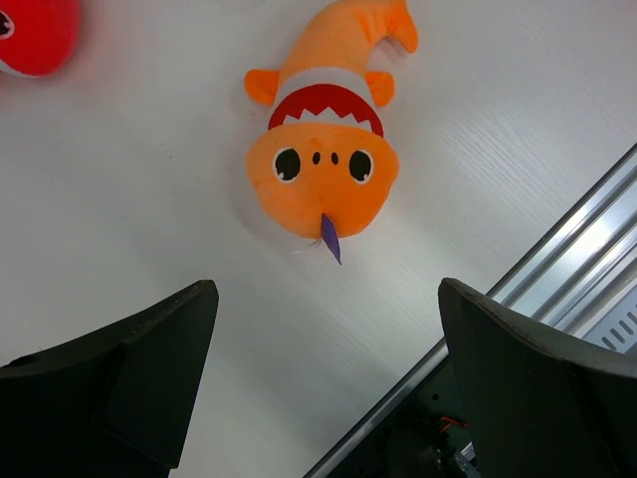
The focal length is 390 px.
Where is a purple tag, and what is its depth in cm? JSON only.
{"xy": [328, 231], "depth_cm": 27.6}
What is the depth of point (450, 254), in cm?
36.2
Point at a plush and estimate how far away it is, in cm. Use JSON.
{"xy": [321, 164], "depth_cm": 26.4}
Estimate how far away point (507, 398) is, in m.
0.091
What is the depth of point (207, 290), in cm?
13.9
